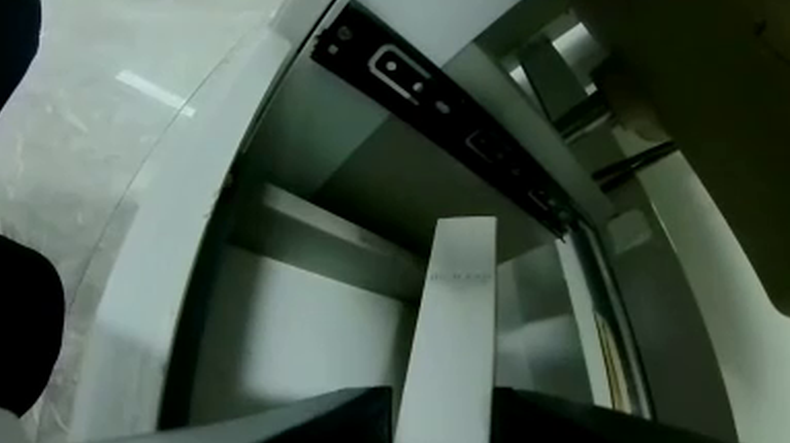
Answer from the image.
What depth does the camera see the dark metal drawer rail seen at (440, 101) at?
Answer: 13.8 cm
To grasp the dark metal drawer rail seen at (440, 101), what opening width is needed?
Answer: 2.9 cm
